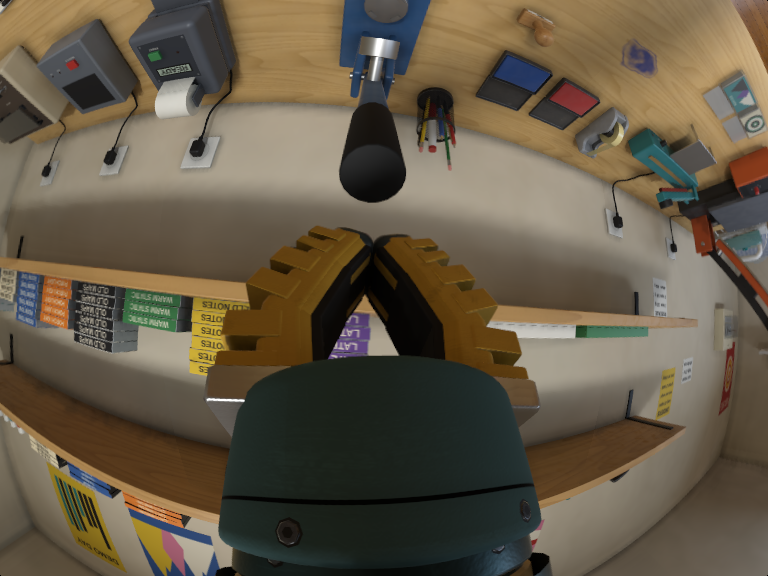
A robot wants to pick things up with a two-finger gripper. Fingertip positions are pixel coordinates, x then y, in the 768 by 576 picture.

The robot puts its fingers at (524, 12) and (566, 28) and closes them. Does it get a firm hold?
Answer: No

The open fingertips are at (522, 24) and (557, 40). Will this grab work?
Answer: Yes

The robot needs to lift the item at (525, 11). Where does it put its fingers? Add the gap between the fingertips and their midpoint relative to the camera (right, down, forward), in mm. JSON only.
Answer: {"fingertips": [[530, 44], [552, 17]], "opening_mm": 68, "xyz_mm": [243, -398, 272]}

